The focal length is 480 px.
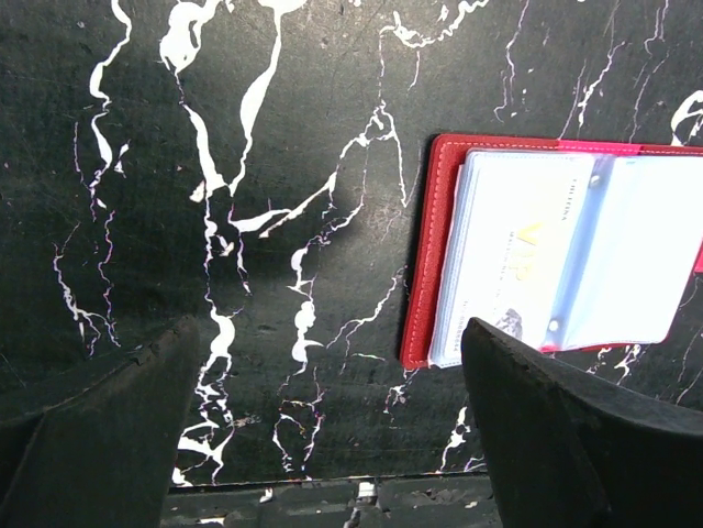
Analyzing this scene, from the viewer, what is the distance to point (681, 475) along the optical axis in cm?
5.6

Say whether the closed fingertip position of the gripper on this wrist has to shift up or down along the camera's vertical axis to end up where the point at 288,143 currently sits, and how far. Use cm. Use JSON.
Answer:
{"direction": "up", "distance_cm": 6.2}

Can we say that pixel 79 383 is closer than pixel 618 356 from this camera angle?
Yes

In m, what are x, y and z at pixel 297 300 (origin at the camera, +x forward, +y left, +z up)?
(0.193, 0.022, -0.015)

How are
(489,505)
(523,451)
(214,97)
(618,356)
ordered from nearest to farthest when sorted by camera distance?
(523,451), (214,97), (618,356), (489,505)

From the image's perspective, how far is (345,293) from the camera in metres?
0.198

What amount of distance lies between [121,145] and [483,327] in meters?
0.126

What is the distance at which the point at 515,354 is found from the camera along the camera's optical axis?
0.109m

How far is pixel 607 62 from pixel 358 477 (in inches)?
8.76

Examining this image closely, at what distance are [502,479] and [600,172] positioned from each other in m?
0.144

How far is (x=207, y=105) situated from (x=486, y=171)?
0.104m

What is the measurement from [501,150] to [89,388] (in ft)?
0.534

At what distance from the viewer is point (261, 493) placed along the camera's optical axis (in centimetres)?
23.0

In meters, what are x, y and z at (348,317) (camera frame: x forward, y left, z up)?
(0.204, 0.001, -0.023)

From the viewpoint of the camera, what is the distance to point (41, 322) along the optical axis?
0.541ft

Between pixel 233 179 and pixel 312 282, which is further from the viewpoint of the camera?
pixel 312 282

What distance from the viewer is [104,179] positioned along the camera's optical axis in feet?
0.505

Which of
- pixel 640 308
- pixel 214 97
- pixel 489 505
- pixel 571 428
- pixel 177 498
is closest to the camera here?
pixel 571 428

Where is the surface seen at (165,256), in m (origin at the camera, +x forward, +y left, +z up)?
(0.170, 0.068, 0.003)

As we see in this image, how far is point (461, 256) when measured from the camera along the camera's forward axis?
0.638 feet

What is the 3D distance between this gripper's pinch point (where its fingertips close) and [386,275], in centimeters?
5.8

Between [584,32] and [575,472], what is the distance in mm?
172

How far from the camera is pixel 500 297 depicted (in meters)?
0.209

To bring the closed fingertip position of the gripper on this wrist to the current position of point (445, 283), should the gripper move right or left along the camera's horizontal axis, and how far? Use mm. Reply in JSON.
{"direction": "right", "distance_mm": 46}

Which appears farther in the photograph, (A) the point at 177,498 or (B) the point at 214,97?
(A) the point at 177,498

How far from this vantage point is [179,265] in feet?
0.567

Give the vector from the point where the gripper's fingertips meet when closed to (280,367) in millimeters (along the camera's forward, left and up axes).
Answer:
(54, 23, -25)
